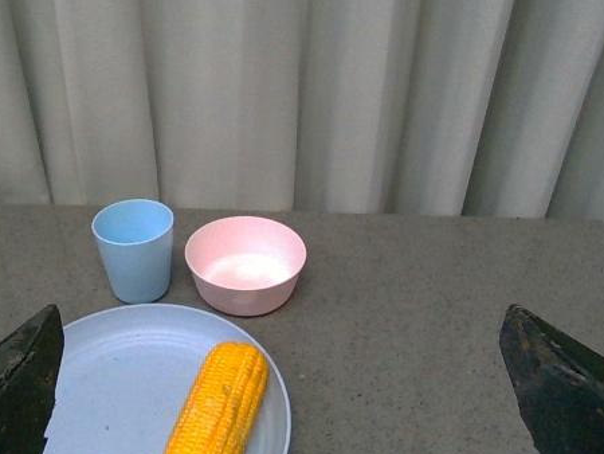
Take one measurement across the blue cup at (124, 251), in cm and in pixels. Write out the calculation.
Real size ~ 6.6 cm
Edge pixels: (99, 251), (171, 251)
Size in the image = 171 - 99 = 72 px
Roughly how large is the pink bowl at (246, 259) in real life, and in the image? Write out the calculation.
Real size ~ 11.4 cm
Edge pixels: (189, 266), (302, 266)
Size in the image = 302 - 189 = 113 px
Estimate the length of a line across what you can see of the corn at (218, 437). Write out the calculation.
Real size ~ 4.8 cm
Edge pixels: (178, 421), (243, 448)
Size in the image = sqrt((243 - 178)**2 + (448 - 421)**2) = 70 px
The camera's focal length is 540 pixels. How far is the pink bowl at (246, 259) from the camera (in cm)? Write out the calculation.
Distance = focal length * real size / size in the image = 540 * 11.4 / 113 = 54.5 cm
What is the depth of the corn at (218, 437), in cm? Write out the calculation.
Distance = focal length * real size / size in the image = 540 * 4.8 / 70 = 37.0 cm
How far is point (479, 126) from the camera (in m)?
0.615
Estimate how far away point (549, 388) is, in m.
0.086
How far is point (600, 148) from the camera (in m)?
0.631
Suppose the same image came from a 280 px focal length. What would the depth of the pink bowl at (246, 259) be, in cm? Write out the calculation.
Distance = focal length * real size / size in the image = 280 * 11.4 / 113 = 28.2 cm
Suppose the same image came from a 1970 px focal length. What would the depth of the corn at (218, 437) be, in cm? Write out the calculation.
Distance = focal length * real size / size in the image = 1970 * 4.8 / 70 = 135.1 cm
